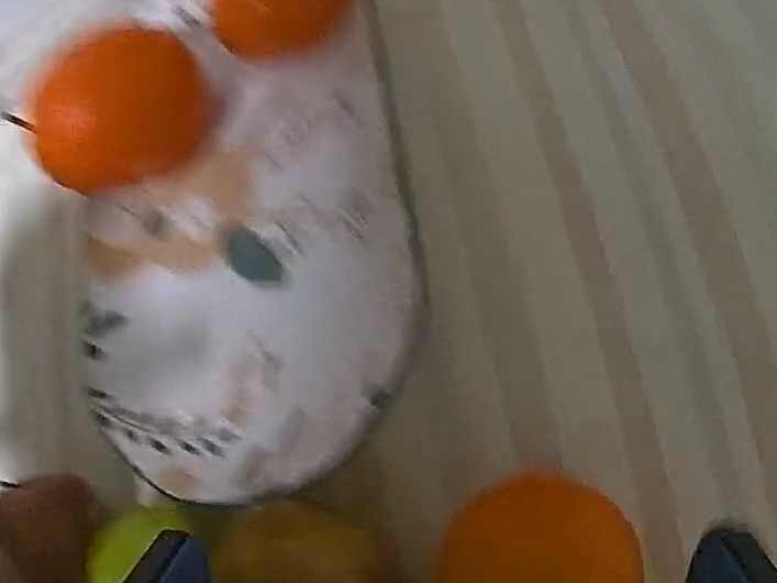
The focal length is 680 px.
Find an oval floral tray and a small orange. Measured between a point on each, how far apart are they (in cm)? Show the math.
Oval floral tray: pixel (252, 284), depth ≈ 26.8 cm
Small orange: pixel (540, 561), depth ≈ 18.7 cm
Difference in the image plane ≈ 13.8 cm
Depth difference = 26.8 − 18.7 = 8.1 cm
Total distance = √(difference in the image plane² + depth difference²) = √(13.8² + 8.1²) = 16.0 cm
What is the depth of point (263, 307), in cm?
26.4
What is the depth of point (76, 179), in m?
0.244
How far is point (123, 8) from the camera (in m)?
0.310
